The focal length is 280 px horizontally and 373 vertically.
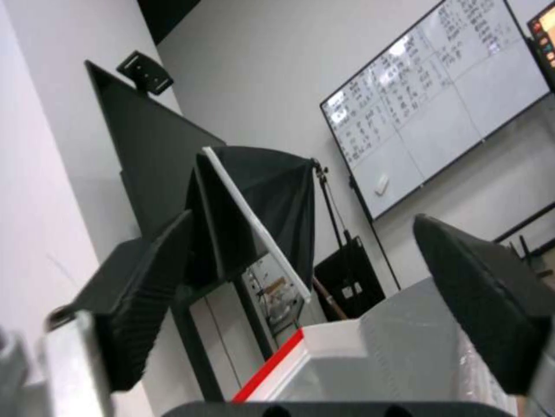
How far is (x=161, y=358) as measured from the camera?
0.86m

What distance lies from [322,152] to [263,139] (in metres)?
0.57

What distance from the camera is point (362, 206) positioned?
2.38 meters

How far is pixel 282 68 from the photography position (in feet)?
8.82

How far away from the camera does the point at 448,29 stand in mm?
2179

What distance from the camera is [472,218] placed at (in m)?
2.52

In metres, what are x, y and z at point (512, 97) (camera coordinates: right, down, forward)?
(1.772, -0.652, 2.122)

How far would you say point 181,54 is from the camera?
2901 mm

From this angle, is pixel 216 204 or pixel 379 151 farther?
pixel 379 151

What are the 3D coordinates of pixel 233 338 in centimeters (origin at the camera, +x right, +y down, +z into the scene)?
(-22.0, 45.1, 133.0)

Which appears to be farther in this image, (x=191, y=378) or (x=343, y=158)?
(x=343, y=158)

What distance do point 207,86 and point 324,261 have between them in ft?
5.79

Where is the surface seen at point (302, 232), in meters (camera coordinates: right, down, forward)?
(0.102, 0.072, 1.263)

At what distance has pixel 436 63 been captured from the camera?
220.5cm

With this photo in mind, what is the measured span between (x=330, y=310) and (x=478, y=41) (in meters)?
2.07

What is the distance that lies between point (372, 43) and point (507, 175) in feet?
4.86

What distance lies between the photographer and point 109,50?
1.28 meters

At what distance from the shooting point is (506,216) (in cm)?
247.6

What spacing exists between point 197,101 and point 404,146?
2.01m

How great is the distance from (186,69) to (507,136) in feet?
10.02

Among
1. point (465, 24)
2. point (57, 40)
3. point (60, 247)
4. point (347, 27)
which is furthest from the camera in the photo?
point (347, 27)

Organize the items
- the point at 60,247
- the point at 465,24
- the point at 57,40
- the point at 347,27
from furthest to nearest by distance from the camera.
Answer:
the point at 347,27 → the point at 465,24 → the point at 57,40 → the point at 60,247

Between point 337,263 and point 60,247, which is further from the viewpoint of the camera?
point 337,263
